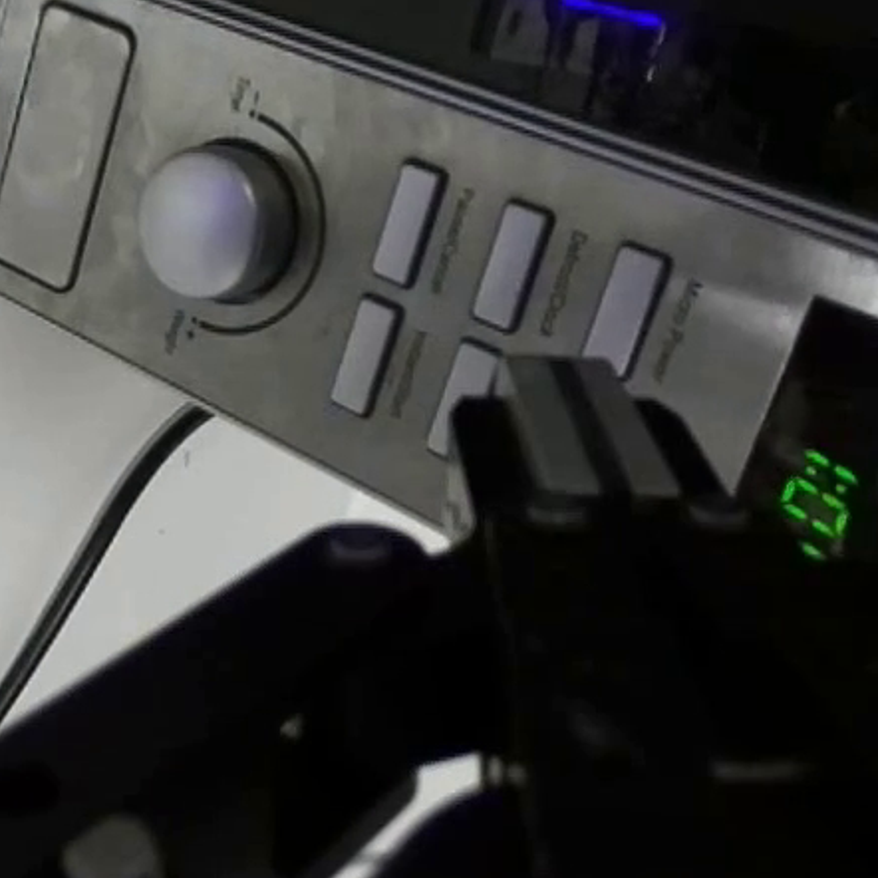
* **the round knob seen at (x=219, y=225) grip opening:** 3.1 cm.
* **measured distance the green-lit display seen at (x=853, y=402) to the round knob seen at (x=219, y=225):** 11.6 cm.
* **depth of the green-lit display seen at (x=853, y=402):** 21.3 cm.
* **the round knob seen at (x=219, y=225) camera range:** 26.0 cm.
